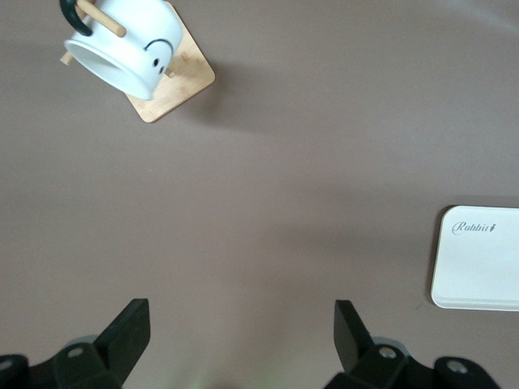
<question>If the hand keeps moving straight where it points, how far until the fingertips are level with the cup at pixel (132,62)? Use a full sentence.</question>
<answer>Counting only the direction the gripper points, the cup at pixel (132,62) is ahead of the jaw tips by 0.154 m.</answer>
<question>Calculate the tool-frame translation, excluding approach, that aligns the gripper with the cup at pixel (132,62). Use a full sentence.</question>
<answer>To center the cup at pixel (132,62) on the tool axis, the gripper moves 0.115 m left and 0.180 m up.</answer>
